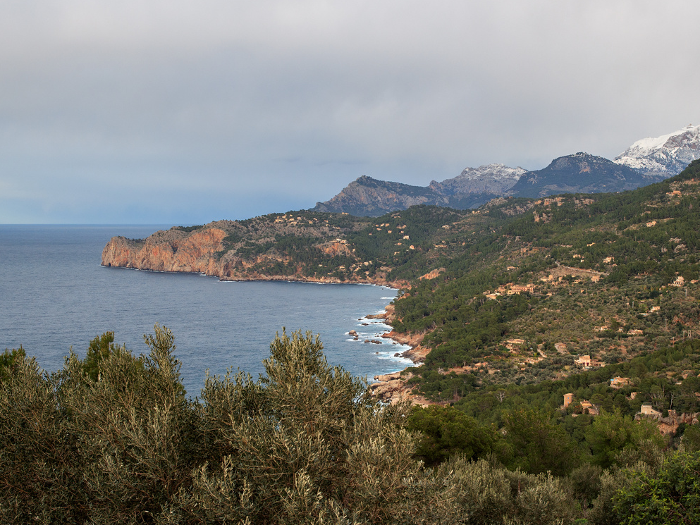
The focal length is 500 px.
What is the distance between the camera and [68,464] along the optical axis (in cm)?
913

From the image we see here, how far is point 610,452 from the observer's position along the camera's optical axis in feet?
71.5

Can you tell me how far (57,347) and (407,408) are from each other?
71.9m

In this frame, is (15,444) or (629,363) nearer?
(15,444)

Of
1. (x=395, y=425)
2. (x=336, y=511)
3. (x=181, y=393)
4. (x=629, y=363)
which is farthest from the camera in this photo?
(x=629, y=363)

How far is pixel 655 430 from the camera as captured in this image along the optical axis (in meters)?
22.3

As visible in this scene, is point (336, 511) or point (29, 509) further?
point (29, 509)

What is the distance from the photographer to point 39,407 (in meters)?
9.49

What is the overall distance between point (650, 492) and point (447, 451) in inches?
399

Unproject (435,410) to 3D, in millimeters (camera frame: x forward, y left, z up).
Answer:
(23008, -4124, -7042)

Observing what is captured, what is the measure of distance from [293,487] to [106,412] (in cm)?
369

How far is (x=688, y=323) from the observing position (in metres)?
49.4

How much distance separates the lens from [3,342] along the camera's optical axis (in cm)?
7260

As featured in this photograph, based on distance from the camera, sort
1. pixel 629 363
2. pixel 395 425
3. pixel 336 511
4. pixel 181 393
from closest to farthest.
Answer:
pixel 336 511 → pixel 395 425 → pixel 181 393 → pixel 629 363

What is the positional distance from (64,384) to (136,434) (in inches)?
156

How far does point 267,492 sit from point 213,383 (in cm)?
263

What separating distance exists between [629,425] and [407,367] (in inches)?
2027

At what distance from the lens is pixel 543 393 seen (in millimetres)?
44662

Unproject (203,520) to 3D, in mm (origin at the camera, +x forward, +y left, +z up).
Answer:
(6759, 1846, -3383)

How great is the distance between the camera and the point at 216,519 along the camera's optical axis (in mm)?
6960

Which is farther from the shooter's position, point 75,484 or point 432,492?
point 75,484

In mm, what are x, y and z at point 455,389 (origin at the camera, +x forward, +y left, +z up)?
(56353, -12503, -14859)

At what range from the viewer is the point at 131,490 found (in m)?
7.54
